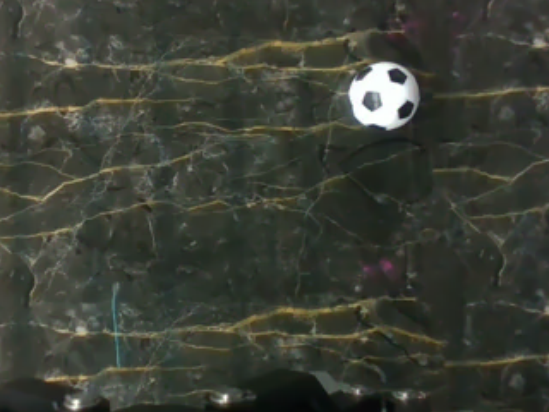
To fit around the soccer ball, the fingers should spread three centimetres.
